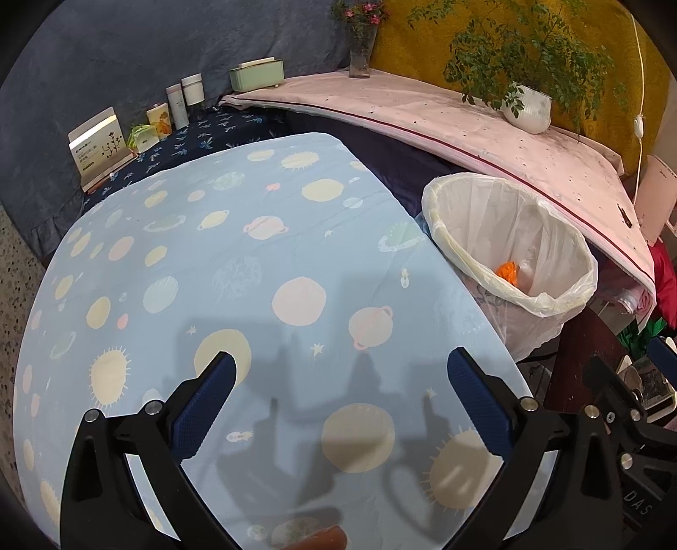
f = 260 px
Straight-line distance, the trash bin @ x=546, y=229 to the spot at pixel x=403, y=165: 428 mm.
The camera's distance to the trash bin @ x=546, y=229 comes out to 303 mm.
The blue planet-print cloth @ x=254, y=254 appears at a camera distance of 258 mm.
The vector from the spot at pixel x=263, y=77 to the blue planet-print cloth @ x=254, y=254 has a length of 877 mm.
